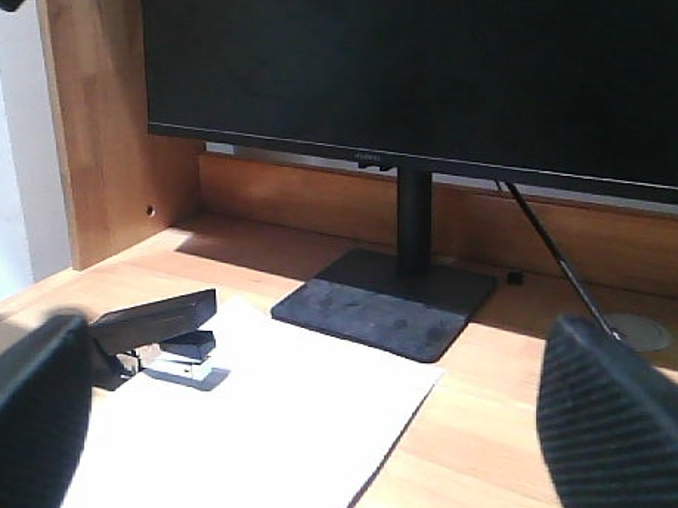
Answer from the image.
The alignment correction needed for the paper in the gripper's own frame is 46 mm to the left and 281 mm down.
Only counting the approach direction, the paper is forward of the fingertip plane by 286 mm.
